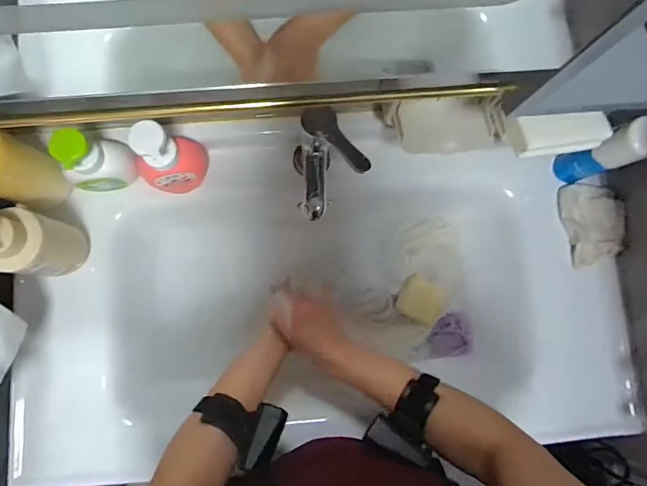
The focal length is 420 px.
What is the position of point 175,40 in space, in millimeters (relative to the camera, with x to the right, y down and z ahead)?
(-249, -340, 681)

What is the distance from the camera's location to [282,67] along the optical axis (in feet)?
1.841

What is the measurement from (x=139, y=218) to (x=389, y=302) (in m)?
0.434

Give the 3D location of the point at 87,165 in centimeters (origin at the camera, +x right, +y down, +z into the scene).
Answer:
(-31.0, -10.2, 53.3)

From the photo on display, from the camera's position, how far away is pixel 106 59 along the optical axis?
0.661 m

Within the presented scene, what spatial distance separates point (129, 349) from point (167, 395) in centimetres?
9.2

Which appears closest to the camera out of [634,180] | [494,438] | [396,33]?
[494,438]

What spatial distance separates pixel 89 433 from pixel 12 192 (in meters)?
0.345

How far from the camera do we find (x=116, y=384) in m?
0.615

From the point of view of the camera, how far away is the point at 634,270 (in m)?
0.650

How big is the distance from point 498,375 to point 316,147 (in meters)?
0.469

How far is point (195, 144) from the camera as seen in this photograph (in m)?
0.614

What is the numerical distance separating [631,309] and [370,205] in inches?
16.75

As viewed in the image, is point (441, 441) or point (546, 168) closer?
point (441, 441)

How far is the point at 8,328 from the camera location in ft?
1.587

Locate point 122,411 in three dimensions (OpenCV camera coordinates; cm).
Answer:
(-29.5, 24.5, 61.0)

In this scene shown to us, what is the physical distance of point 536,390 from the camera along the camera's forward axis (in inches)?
26.50

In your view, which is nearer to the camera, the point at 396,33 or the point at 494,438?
the point at 494,438

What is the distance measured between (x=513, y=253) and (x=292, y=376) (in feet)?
1.337

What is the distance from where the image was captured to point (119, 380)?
0.619 metres

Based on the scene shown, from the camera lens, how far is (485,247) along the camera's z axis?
71.5 cm

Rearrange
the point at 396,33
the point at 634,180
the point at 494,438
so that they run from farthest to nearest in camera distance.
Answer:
the point at 396,33
the point at 634,180
the point at 494,438
